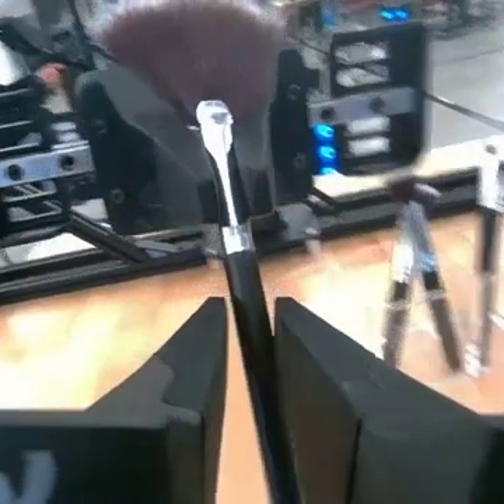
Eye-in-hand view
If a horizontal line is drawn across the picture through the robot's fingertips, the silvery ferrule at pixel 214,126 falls above it.
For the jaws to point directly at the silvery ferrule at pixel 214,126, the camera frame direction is up.
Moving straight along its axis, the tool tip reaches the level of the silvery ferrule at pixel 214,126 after 2.3 cm.
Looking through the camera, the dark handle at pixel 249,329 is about 10.2 cm away.
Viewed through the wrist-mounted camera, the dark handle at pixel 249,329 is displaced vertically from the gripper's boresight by 0.4 cm up.
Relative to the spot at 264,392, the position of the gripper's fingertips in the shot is higher.
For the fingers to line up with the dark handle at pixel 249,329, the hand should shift 0.1 cm to the left.
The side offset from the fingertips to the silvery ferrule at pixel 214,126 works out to 0.9 cm to the left.
